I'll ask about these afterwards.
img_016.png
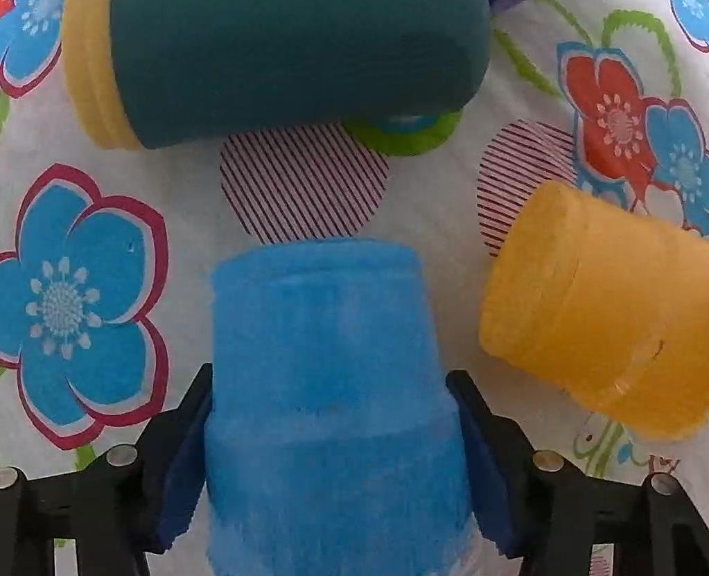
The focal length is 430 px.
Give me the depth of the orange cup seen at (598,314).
about 0.090 meters
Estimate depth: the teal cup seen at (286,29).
about 0.081 meters
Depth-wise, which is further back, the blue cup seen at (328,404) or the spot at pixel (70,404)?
the spot at pixel (70,404)
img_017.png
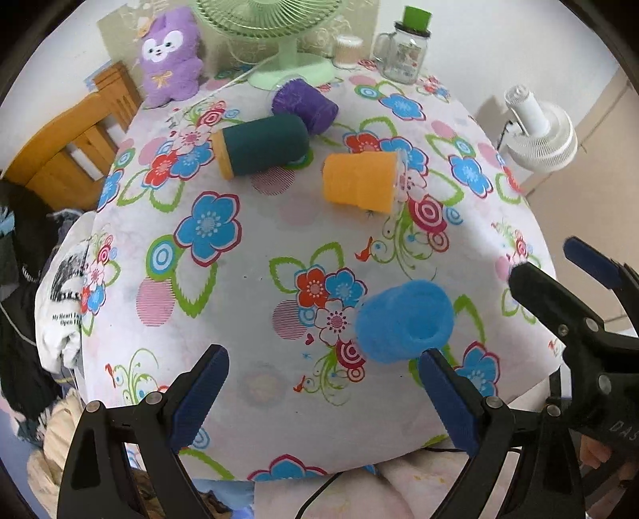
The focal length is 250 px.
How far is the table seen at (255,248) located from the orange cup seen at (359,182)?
about 0.125 meters
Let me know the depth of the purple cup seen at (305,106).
about 0.258 meters
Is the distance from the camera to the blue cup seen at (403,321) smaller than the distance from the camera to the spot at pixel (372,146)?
yes
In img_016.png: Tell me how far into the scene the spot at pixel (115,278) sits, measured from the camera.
about 0.122 meters
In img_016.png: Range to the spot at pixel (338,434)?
about 0.075 meters
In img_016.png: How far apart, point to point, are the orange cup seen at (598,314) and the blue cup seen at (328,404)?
about 0.066 meters
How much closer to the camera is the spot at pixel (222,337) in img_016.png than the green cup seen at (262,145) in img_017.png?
0.150 meters
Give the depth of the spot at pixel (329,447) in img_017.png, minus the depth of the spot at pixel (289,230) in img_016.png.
0.063 meters
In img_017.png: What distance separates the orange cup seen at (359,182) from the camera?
about 0.221 meters
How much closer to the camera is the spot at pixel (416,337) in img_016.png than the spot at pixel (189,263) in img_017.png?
0.152 meters
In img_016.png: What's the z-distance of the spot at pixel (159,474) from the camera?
about 0.071 meters
